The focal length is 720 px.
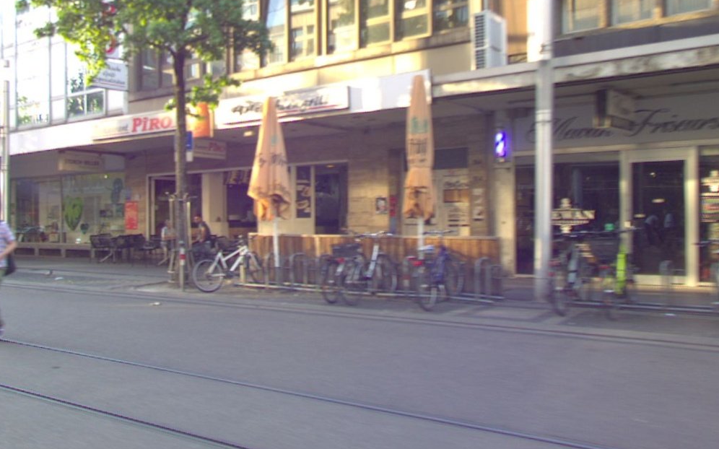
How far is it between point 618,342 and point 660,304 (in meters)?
2.89

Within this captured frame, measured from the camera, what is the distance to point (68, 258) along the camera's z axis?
23.9 meters

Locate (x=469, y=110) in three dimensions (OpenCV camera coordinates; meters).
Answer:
(2.18, -2.24, 14.80)

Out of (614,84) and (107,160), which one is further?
(107,160)

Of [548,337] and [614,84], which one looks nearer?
[548,337]

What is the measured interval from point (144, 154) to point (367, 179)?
7.99 meters

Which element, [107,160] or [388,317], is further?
[107,160]

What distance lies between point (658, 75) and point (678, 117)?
2.16 metres

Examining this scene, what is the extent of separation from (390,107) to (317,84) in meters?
4.48

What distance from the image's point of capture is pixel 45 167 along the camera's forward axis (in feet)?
80.2

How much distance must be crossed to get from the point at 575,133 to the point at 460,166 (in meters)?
2.72

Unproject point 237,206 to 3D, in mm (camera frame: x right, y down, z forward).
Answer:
(-4278, -630, 24691)

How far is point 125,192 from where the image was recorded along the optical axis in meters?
23.4

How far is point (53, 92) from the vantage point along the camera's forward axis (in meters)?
24.0

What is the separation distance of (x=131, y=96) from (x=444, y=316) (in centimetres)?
1455

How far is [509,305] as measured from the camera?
11.2 metres

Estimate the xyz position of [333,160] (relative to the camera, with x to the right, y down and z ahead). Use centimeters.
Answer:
(-64, -149, 1725)

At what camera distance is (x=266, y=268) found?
46.8 feet

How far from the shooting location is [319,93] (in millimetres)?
14043

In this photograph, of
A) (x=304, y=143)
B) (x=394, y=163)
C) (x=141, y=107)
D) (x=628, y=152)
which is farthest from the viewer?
(x=141, y=107)

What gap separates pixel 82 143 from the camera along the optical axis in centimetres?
1861

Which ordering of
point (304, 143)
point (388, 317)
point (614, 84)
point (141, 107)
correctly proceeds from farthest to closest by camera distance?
point (141, 107) > point (304, 143) > point (614, 84) > point (388, 317)

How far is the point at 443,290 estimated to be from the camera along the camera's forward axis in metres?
10.8
